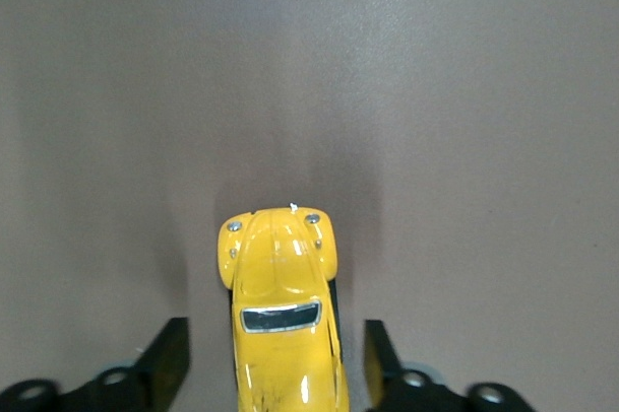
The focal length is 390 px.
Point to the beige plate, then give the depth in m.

I don't see a beige plate.

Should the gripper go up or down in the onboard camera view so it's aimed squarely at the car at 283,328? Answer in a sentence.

Pointing the TCP at the car at 283,328 means moving it in the image up.

